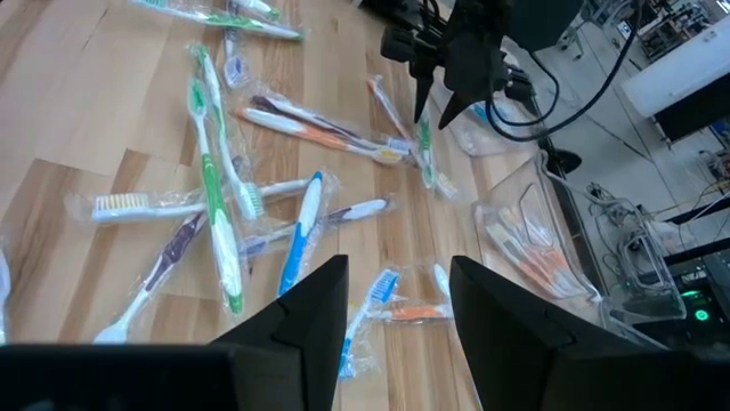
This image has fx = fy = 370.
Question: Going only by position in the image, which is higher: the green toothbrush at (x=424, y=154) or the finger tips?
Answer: The green toothbrush at (x=424, y=154)

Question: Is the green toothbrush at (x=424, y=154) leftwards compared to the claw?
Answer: No

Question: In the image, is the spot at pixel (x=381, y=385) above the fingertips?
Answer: No

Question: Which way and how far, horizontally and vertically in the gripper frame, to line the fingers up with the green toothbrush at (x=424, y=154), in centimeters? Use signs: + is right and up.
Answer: [6.2, -4.3]

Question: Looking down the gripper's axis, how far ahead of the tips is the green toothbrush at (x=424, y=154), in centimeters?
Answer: 34.9

